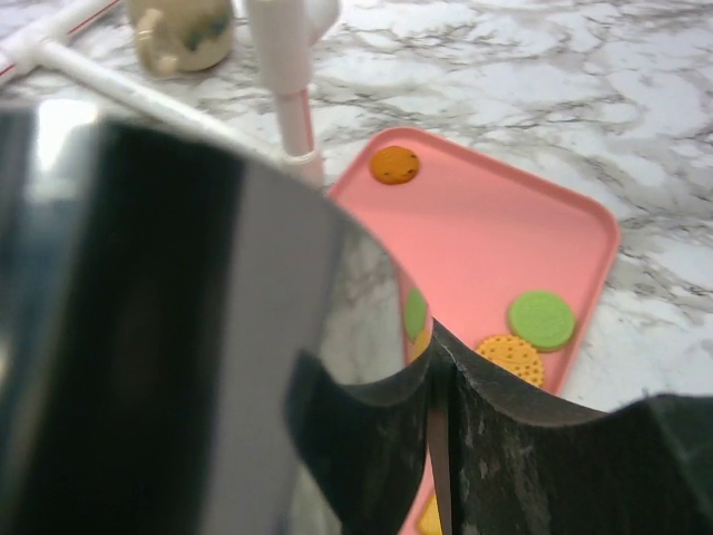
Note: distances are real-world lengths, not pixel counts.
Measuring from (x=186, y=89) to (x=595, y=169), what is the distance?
0.410 m

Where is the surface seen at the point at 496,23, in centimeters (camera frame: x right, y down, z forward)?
(15.5, -28.0, 49.1)

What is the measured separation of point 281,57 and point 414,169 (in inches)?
6.34

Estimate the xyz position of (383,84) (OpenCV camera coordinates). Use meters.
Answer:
(0.024, -0.192, 0.447)

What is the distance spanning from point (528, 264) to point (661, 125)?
21.5 cm

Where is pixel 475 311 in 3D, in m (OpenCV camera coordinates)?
(0.084, 0.030, 0.319)

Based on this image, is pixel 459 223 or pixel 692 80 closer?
pixel 459 223

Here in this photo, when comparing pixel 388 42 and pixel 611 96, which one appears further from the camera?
pixel 388 42

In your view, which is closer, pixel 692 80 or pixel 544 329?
pixel 544 329

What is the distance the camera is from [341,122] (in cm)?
42.3

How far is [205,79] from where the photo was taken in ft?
1.511

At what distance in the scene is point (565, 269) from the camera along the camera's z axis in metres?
0.333

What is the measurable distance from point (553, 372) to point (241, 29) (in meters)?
0.487

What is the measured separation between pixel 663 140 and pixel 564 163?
0.099 meters

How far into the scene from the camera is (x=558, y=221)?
1.163 feet

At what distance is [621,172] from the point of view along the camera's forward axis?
38.2 centimetres

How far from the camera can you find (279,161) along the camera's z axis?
13.99 inches

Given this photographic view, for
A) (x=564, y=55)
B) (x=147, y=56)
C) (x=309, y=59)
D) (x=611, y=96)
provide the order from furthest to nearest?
(x=564, y=55) > (x=611, y=96) > (x=147, y=56) > (x=309, y=59)

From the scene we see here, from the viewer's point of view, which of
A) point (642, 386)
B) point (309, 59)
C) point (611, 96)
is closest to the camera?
point (309, 59)

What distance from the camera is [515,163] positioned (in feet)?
1.282

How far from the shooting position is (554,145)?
15.71 inches

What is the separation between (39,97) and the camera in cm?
45.7

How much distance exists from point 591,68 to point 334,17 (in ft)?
1.032
